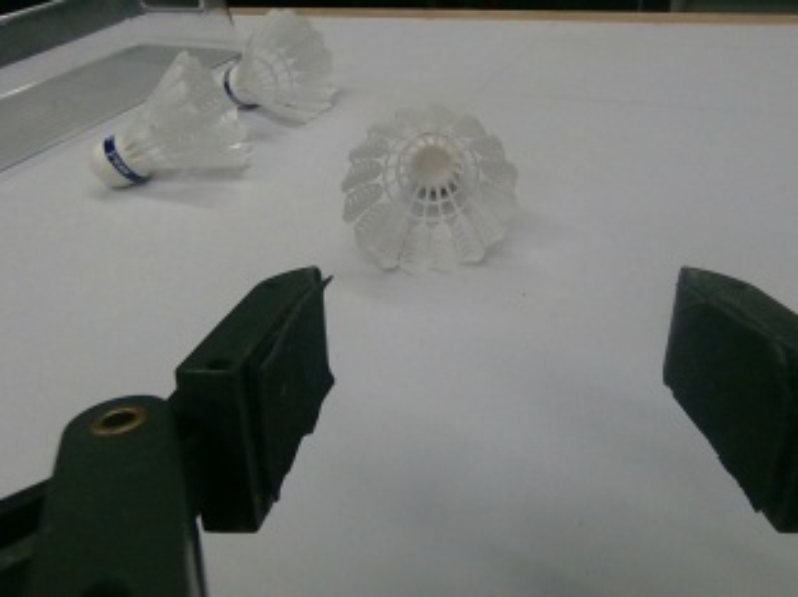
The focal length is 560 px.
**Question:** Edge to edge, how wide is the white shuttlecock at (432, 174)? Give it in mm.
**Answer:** 62 mm

